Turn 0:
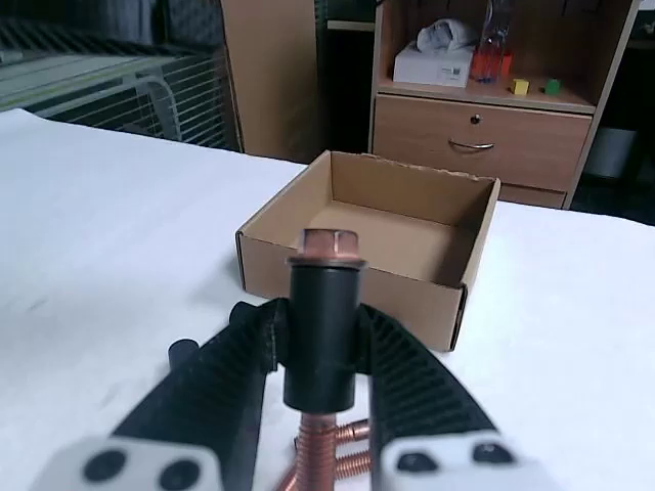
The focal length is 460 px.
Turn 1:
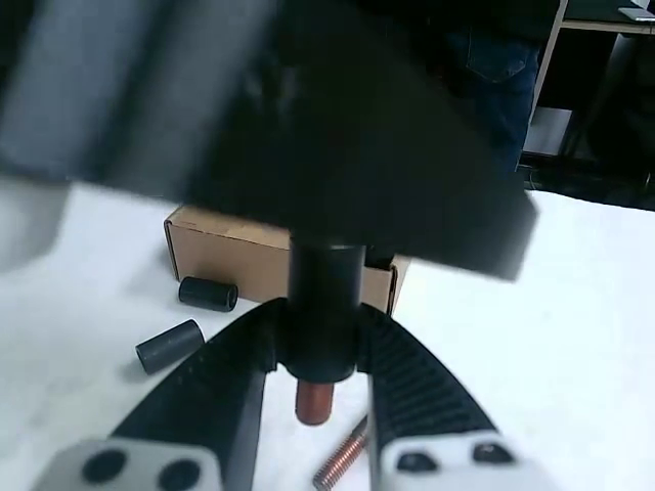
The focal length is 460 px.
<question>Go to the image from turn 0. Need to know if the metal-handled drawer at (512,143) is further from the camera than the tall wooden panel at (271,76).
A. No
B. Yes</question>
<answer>A</answer>
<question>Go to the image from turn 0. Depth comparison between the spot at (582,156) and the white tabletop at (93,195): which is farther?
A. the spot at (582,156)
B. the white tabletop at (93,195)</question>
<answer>A</answer>
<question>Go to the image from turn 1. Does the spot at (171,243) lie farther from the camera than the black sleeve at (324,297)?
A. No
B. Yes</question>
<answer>B</answer>
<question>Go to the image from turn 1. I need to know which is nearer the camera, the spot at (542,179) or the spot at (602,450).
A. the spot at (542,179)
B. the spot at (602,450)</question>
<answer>B</answer>
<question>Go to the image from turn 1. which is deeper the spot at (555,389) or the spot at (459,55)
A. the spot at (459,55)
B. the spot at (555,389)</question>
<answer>A</answer>
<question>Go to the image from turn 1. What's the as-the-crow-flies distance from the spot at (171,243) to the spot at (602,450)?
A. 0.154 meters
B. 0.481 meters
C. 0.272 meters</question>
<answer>C</answer>
